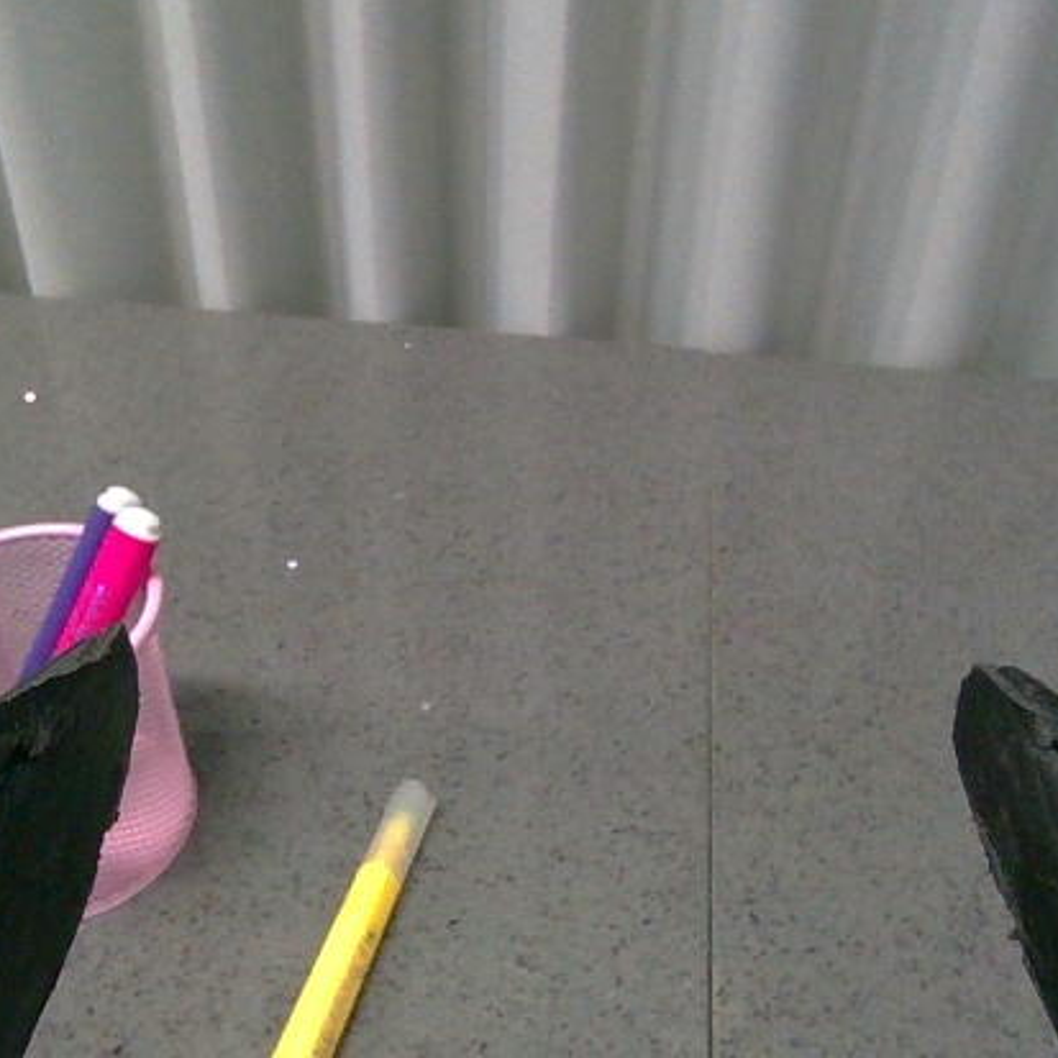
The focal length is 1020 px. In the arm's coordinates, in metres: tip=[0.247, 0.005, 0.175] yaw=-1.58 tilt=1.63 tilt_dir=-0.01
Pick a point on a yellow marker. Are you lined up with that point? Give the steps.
Yellow marker: pixel (352, 931)
Spot straight below the gripper: below the image
Offset right in the image ≈ -0.050 m
Offset up in the image ≈ 0.130 m
Image right, in the arm's axes = (cos(yaw), sin(yaw)) = (cos(-1.58), sin(-1.58)) = (-0.009, -1.000)
Image up, in the arm's axes = (-sin(yaw), cos(yaw)) = (1.000, -0.009)
Move = offset right × image right + offset up × image up = -0.050 × (-0.009, -1.000) + 0.130 × (1.000, -0.009) = (0.130, 0.049) m
New position = tip + move = (0.247, 0.005) + (0.130, 0.049) = (0.377, 0.054) m
Length of the move = √(0.130² + 0.049²) = 0.139 m
Lined up (within 0.02 m)? 0.139 ≥ 0.02, so no
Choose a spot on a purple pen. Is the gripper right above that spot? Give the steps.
Purple pen: pixel (73, 585)
Spot straight below the gripper: below the image
Offset right in the image ≈ -0.137 m
Offset up in the image ≈ 0.187 m
Image right, in the arm's axes = (cos(yaw), sin(yaw)) = (cos(-1.58), sin(-1.58)) = (-0.009, -1.000)
Image up, in the arm's axes = (-sin(yaw), cos(yaw)) = (1.000, -0.009)
Move = offset right × image right + offset up × image up = -0.137 × (-0.009, -1.000) + 0.187 × (1.000, -0.009) = (0.188, 0.135) m
New position = tip + move = (0.247, 0.005) + (0.188, 0.135) = (0.435, 0.140) m
Length of the move = √(0.188² + 0.135²) = 0.231 m
Lined up (within 0.02 m)? 0.231 ≥ 0.02, so no
